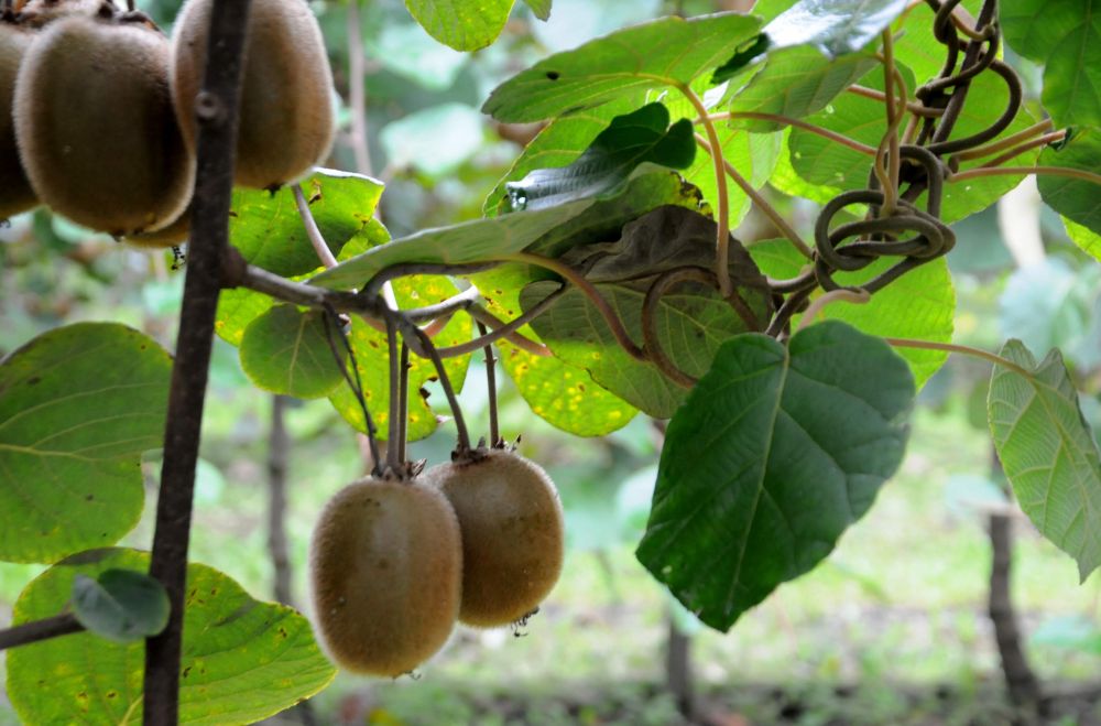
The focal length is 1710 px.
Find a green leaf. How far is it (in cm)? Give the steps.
Location: (773, 465)
Opposite edges: (674, 593), (872, 337)
Size in the image = √((872 − 674)² + (593 − 337)²) = 324 px
Actual size ≈ 9.9 cm
Depth = focal length × actual size / size in the image = 1710 × 9.9 / 324 = 52.2 cm
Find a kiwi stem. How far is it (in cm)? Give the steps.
Location: (393, 398)
Opposite edges: (391, 316), (394, 470)
Size in the image = √((394 − 391)² + (470 − 316)²) = 154 px
Actual size ≈ 4.9 cm
Depth = focal length × actual size / size in the image = 1710 × 4.9 / 154 = 54.4 cm
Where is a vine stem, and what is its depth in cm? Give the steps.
Location: (719, 192)
Opposite edges: (686, 84), (728, 295)
Size in the image = √((728 − 686)² + (295 − 84)²) = 215 px
Actual size ≈ 7.4 cm
Depth = focal length × actual size / size in the image = 1710 × 7.4 / 215 = 58.9 cm
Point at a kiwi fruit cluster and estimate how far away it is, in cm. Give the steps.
Location: (433, 557)
Opposite edges: (316, 617), (556, 494)
Size in the image = √((556 − 316)² + (617 − 494)²) = 270 px
Actual size ≈ 8.6 cm
Depth = focal length × actual size / size in the image = 1710 × 8.6 / 270 = 54.5 cm
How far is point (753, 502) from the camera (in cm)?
52.5
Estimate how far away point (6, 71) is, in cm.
53.8
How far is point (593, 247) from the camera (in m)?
0.589
